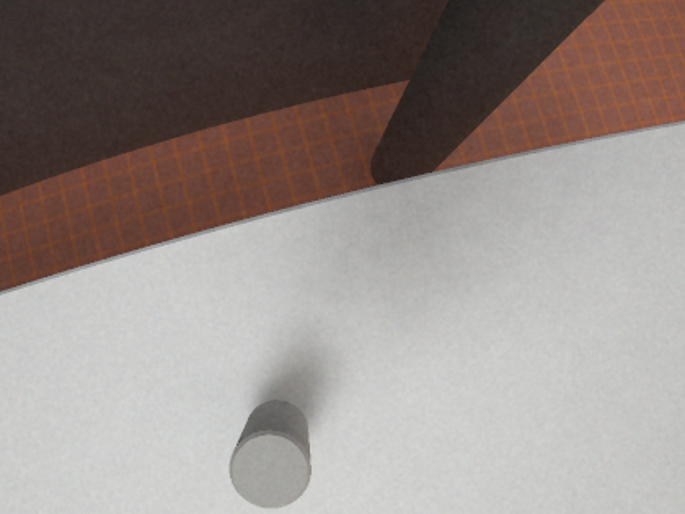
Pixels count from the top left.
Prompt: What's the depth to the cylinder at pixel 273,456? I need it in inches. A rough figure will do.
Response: ~7 inches

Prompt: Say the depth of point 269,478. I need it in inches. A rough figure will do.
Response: ~7 inches

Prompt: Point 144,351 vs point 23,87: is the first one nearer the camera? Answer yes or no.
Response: Yes

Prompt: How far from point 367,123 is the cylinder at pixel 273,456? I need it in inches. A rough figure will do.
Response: ~32 inches

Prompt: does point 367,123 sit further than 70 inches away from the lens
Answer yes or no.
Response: No

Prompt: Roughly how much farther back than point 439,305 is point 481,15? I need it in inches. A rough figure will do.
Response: ~4 inches

